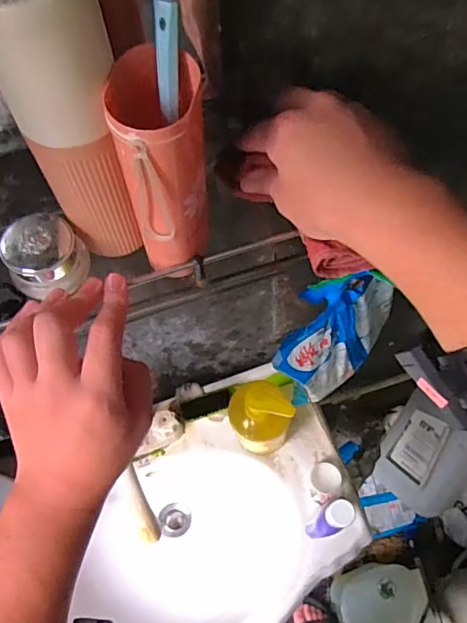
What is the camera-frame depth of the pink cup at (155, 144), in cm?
32.4
